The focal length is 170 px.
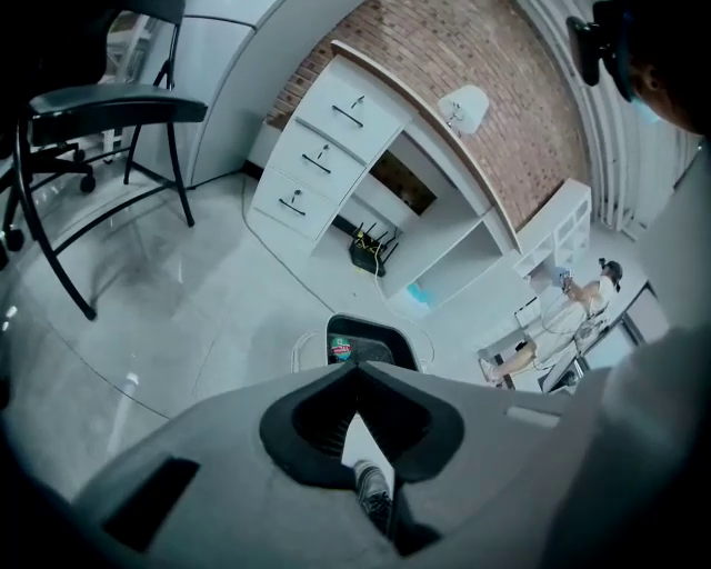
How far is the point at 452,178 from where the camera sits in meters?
0.544

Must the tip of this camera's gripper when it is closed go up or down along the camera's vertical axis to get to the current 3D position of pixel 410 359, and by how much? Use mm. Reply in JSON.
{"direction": "down", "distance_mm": 157}

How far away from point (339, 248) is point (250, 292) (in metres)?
0.625

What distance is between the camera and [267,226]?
649 mm

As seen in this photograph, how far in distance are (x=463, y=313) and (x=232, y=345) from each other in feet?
5.455

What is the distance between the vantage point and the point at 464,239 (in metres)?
1.004

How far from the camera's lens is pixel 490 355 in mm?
1793

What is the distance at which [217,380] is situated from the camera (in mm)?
272

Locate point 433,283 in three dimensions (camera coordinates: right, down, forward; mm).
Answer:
(531, 27, 1090)

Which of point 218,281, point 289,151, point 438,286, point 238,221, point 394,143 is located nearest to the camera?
point 218,281

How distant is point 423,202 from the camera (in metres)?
1.126

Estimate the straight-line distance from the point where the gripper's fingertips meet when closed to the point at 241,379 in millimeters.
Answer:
378

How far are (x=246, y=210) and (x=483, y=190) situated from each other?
1.062m

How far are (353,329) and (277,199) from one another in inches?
21.89

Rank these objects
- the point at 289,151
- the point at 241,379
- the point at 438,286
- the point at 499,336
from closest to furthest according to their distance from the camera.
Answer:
the point at 241,379 < the point at 289,151 < the point at 438,286 < the point at 499,336

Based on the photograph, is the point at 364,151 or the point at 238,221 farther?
the point at 238,221

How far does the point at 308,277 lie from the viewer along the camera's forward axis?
26.60 inches

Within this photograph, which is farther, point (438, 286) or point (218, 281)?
point (438, 286)

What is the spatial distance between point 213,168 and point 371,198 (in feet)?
2.871

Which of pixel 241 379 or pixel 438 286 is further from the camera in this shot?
pixel 438 286

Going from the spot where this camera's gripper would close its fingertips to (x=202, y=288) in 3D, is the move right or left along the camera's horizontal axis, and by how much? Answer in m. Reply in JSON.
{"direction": "left", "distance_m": 0.432}

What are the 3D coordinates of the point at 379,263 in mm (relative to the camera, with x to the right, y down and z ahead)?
(154, -107, 1103)

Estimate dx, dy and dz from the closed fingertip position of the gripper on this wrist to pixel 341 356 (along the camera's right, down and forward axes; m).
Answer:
(-0.040, 0.117, 0.247)

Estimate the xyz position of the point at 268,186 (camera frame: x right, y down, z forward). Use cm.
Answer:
(-33.1, -35.5, 54.6)

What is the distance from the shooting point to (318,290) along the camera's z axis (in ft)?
2.181

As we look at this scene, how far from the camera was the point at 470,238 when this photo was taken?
969 mm

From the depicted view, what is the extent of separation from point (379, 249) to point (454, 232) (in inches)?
23.02
